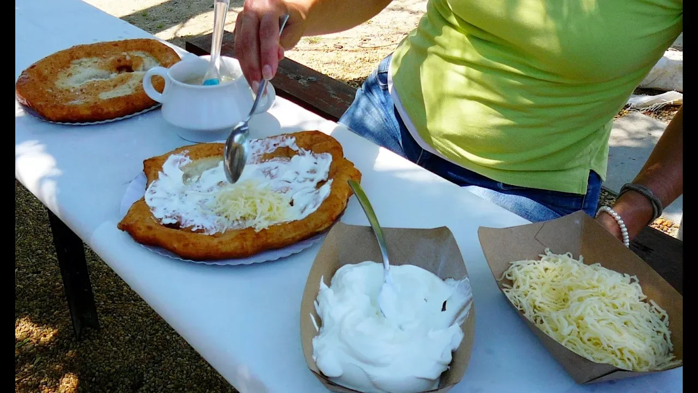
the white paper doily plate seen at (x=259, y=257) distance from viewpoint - 0.761 meters
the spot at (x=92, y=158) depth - 0.915 meters
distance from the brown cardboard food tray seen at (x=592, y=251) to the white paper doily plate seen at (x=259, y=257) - 0.295 meters
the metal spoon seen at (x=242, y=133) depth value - 0.855 meters
